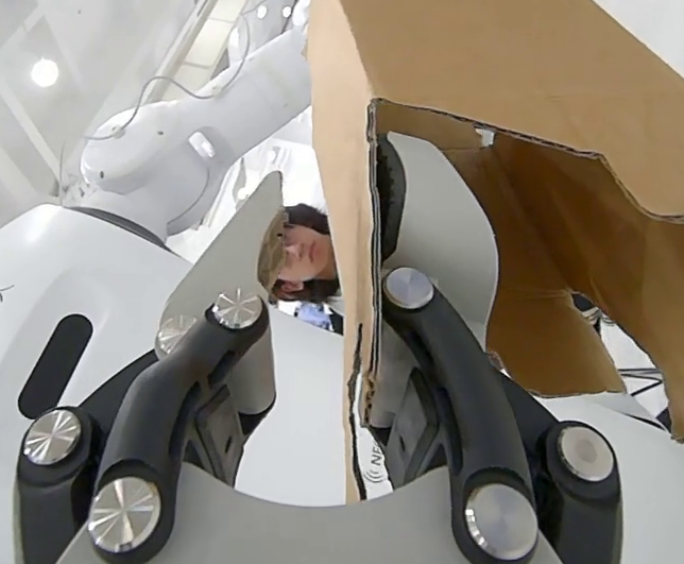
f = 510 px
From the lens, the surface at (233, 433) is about 9cm away.
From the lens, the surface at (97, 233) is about 39cm away.
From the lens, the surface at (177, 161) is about 51cm away.
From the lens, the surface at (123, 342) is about 36cm away.
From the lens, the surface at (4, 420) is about 33cm away.
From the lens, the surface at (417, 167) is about 12cm away.
